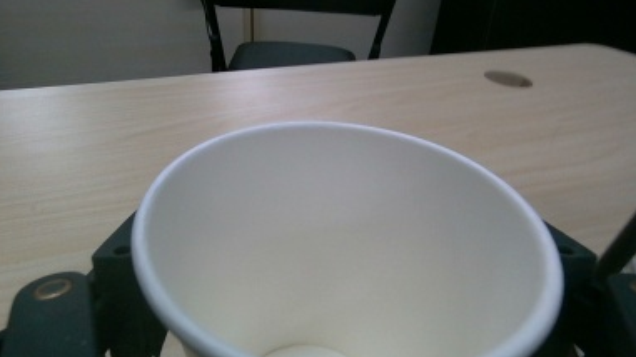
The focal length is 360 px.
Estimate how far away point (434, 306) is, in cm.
8.7
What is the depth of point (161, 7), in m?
1.261
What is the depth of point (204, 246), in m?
0.083
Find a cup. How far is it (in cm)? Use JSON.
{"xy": [346, 259], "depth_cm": 10.1}
